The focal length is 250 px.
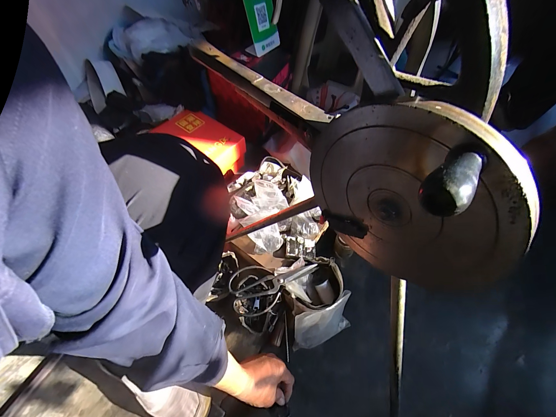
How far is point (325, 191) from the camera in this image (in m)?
0.272

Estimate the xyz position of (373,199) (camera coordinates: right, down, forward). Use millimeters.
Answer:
(85, -8, 219)

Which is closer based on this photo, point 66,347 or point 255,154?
point 66,347

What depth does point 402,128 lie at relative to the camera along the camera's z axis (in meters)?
0.169

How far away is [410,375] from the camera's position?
0.520 metres

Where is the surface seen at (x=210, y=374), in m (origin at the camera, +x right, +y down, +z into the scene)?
(-0.095, 0.233, 0.347)

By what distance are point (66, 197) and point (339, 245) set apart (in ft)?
1.770

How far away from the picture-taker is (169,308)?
0.254 metres

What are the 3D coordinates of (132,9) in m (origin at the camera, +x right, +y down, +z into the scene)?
(-0.447, -0.614, 0.761)

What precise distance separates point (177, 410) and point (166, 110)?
0.727m

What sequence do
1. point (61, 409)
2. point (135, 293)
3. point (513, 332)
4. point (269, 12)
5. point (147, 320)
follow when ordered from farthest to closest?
point (269, 12) → point (513, 332) → point (61, 409) → point (147, 320) → point (135, 293)

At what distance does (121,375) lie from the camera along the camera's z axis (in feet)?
1.409

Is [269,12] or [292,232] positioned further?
[269,12]

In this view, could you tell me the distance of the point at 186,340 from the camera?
280mm

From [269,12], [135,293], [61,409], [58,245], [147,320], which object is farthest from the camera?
[269,12]

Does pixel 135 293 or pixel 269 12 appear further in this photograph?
pixel 269 12

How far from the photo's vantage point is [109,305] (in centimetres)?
20.4

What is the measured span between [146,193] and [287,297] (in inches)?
14.51

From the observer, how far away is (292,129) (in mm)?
297

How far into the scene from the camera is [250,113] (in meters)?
0.813

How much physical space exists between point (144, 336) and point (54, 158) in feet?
0.628

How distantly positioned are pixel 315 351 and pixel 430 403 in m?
0.244

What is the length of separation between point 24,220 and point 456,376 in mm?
740
